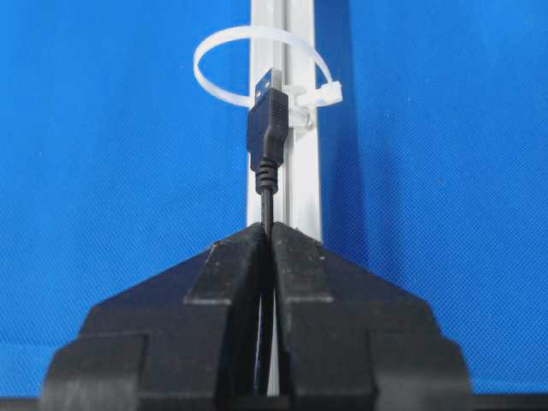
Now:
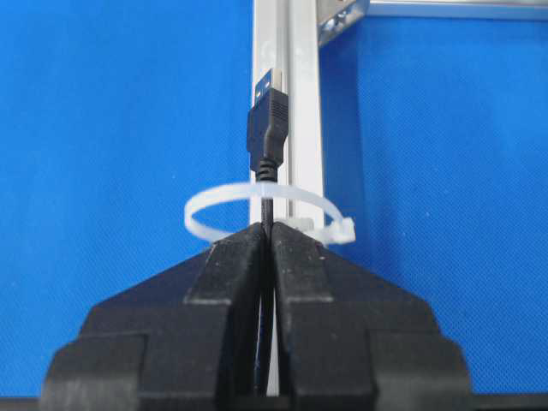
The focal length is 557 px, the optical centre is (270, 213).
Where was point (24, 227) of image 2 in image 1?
[49, 108]
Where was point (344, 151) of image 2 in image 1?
[335, 47]
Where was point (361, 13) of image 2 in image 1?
out of view
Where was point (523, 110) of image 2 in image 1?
[498, 13]
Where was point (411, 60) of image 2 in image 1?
out of view
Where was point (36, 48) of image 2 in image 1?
out of view
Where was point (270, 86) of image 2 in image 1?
moved
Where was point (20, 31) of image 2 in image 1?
out of view
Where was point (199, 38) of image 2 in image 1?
out of view
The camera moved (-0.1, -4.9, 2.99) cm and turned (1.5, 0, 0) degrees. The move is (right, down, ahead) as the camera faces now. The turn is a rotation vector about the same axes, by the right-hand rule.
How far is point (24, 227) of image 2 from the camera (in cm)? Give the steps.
Match in image 1: (49, 108)
Lens distortion: small
Corrected for the turn = (49, 108) rotated by (-1.5, 0, 0) degrees = (50, 123)
Parallax in y = 123 - 227 = -104 px
Pixels from centre = 123 - 213 = -90 px
Depth = (focal length * move down - pixels from centre * move ahead) / parallax = (557 * (-4.9) - (-90) * 2.99) / (-104) = (-2729.3 - (-269.1)) / (-104) = -2460.2 / (-104) = 23.7 cm
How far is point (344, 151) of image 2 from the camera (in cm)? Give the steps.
Match in image 1: (335, 47)
Lens distortion: small
Corrected for the turn = (335, 47) rotated by (-1.5, 0, 0) degrees = (335, 63)
Parallax in y = 63 - 151 = -88 px
Pixels from centre = 63 - 213 = -150 px
Depth = (focal length * move down - pixels from centre * move ahead) / parallax = (557 * (-4.9) - (-150) * 2.99) / (-88) = (-2729.3 - (-448.5)) / (-88) = -2280.8 / (-88) = 25.9 cm
